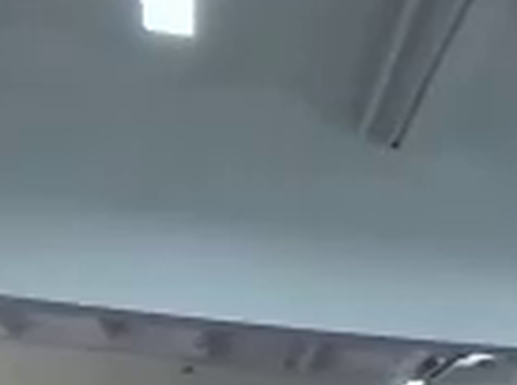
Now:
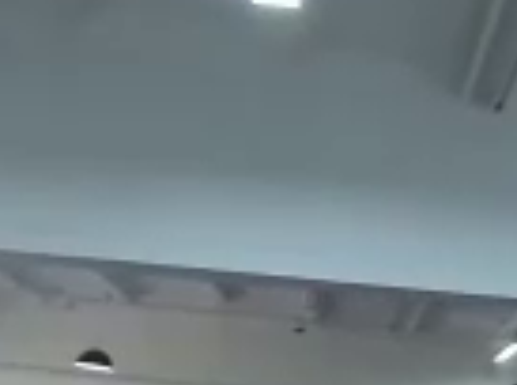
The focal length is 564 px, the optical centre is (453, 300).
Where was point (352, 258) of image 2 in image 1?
[241, 296]
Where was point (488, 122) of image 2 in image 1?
[383, 160]
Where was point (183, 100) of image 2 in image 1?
[69, 125]
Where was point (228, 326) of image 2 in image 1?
[113, 365]
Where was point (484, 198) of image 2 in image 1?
[378, 236]
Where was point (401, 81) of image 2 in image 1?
[297, 115]
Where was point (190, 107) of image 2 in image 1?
[77, 133]
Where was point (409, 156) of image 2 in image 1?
[302, 192]
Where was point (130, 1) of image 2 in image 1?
[21, 19]
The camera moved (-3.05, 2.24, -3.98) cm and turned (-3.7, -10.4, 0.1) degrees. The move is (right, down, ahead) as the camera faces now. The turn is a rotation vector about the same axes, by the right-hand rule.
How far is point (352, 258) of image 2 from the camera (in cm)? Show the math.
In image 1: (241, 296)
Lens distortion: too large to triangulate
Depth ≈ 297.3 cm
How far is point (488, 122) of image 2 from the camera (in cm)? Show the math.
In image 1: (383, 160)
Lens distortion: small
With the camera's turn undone = (383, 160) rotated by (3.7, 10.4, -0.1) degrees = (485, 122)
Parallax in x = 485 - 488 = -3 px, too small to triangulate
Depth ≈ 336.9 cm
